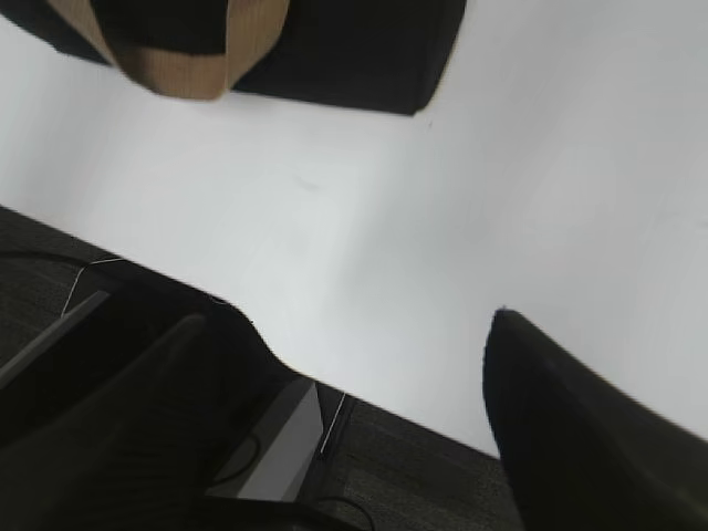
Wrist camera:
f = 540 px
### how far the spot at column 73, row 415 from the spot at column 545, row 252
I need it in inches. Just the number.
11.1

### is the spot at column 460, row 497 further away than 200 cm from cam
No

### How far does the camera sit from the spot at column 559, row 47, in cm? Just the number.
31.1

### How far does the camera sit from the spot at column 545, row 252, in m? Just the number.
0.316

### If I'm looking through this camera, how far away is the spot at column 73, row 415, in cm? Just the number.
8.1

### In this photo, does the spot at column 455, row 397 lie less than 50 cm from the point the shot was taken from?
Yes

